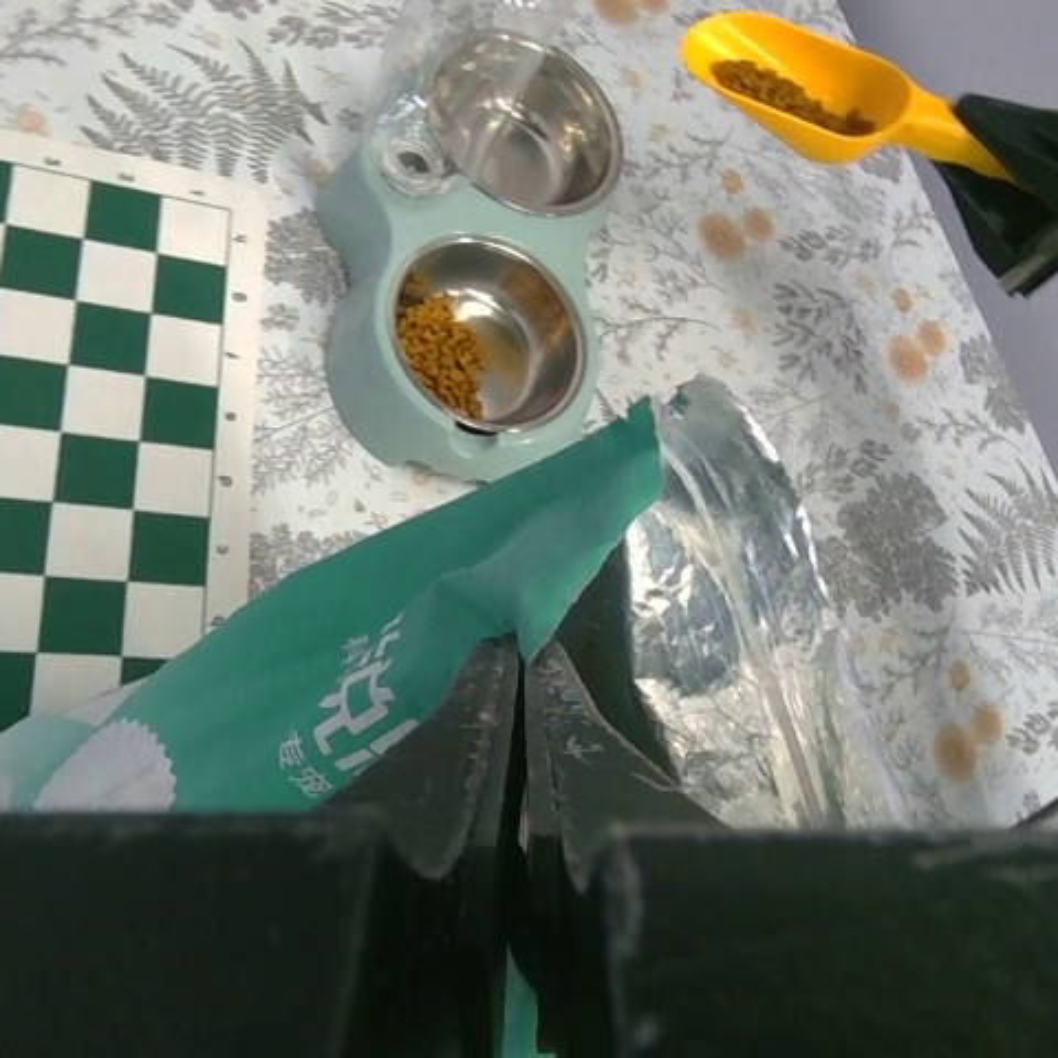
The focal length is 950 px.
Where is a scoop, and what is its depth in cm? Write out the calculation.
Location: (843, 76)
Endpoints: (824, 162), (869, 54)
Size in the image = √((869 - 824)² + (162 - 54)²) = 117 px
Physical size ≈ 6.4 cm
Depth = focal length × physical size / size in the image = 950 × 6.4 / 117 = 52.0 cm
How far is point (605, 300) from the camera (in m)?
0.640
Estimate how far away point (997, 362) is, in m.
0.794
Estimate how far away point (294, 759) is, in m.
0.162
